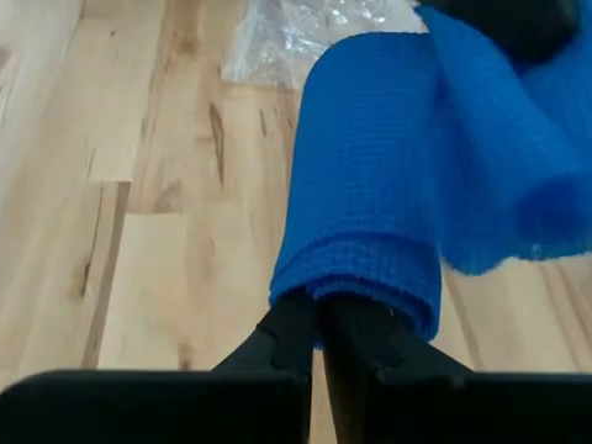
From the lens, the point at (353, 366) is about 3 inches away.
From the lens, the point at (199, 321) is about 10 inches away.
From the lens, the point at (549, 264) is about 12 inches away.
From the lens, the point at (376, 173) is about 4 inches away.
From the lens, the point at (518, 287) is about 11 inches away.
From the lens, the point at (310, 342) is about 3 inches away.
